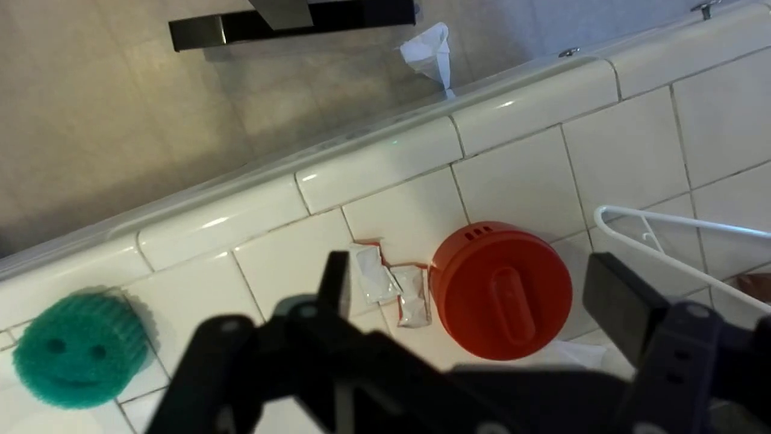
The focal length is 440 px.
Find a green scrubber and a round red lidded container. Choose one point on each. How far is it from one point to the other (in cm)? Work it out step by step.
Green scrubber: at (81, 352), depth ~ 38.2 cm
Round red lidded container: at (504, 295), depth ~ 37.7 cm
Difference across the image ~ 36.8 cm
Depth difference = 38.2 - 37.7 = 0.5 cm
Total distance = sqrt(difference across the image**2 + depth difference**2) = sqrt(36.8**2 + 0.5**2) = 36.8 cm
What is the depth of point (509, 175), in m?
0.425
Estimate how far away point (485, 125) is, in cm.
41.0
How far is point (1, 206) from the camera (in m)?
1.241
